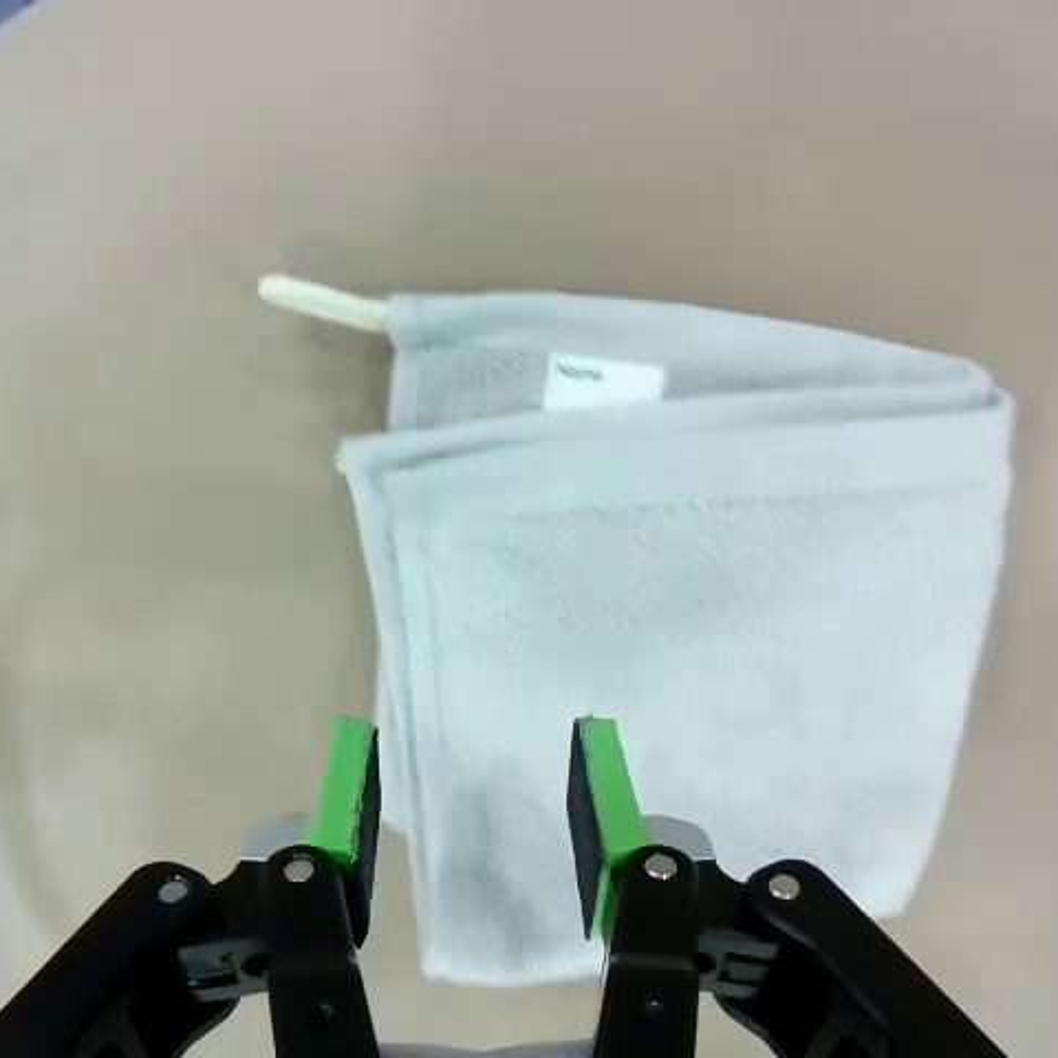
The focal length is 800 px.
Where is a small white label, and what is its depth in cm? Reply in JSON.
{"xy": [605, 382], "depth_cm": 20.7}
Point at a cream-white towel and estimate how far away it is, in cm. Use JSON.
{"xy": [684, 594], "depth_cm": 21.5}
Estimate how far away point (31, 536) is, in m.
0.257
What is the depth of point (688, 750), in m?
0.222
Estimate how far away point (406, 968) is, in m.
0.287
